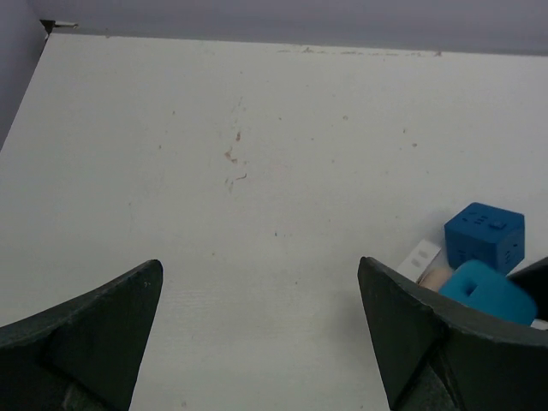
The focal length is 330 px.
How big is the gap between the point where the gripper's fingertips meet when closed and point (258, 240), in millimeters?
253

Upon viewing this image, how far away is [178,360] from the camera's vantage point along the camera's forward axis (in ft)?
1.102

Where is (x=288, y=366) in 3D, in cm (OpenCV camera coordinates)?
(0.9, 16.2, 34.0)

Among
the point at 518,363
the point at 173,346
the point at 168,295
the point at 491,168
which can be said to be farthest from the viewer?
the point at 491,168

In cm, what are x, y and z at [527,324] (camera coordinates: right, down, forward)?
(17.6, 8.2, 23.4)

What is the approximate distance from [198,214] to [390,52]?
1.427ft

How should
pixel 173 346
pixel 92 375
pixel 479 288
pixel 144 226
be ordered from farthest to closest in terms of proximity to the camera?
pixel 144 226, pixel 173 346, pixel 479 288, pixel 92 375

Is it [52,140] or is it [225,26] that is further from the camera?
[225,26]

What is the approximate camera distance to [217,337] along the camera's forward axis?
348mm

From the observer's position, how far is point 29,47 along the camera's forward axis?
0.528 metres

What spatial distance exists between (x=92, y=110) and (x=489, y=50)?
681 mm

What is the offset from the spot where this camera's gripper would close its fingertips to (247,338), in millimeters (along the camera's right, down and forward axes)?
(-25, 113, 202)

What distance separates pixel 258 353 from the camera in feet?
1.129

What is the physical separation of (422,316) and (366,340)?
0.301 meters

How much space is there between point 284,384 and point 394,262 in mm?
186

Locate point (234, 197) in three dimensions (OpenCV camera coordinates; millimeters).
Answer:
(-57, -14, 424)

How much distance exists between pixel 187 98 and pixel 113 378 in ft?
1.485

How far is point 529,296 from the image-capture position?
0.242 meters

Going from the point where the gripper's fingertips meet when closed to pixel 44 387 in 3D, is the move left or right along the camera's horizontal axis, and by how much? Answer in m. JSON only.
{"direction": "left", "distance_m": 0.044}

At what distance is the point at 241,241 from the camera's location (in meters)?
0.398

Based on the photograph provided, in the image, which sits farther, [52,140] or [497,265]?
[52,140]

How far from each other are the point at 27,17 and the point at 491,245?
73.4cm

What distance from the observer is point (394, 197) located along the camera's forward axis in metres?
0.441

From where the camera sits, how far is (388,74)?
54.9cm

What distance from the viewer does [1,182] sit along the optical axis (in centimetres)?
41.0

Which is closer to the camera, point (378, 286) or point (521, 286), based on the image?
point (378, 286)

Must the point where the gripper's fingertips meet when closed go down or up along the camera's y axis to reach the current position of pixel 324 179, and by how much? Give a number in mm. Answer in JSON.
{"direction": "up", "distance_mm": 63}
